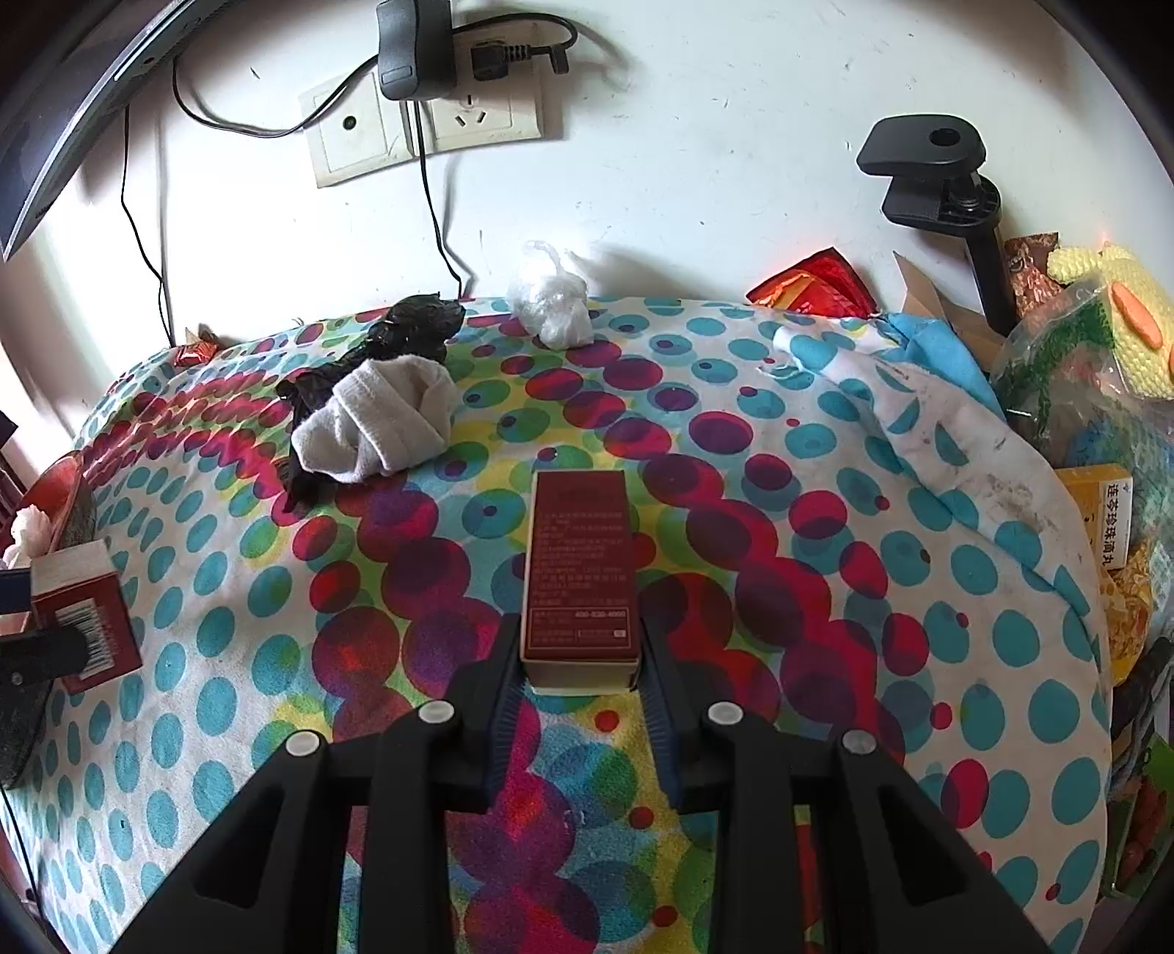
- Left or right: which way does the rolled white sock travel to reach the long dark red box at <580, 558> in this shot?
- right
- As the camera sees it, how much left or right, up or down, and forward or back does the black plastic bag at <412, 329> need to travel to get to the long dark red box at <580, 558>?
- right 8.2 centimeters, down 10.0 centimeters and back 8.2 centimeters
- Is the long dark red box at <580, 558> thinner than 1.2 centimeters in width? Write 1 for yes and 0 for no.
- 0
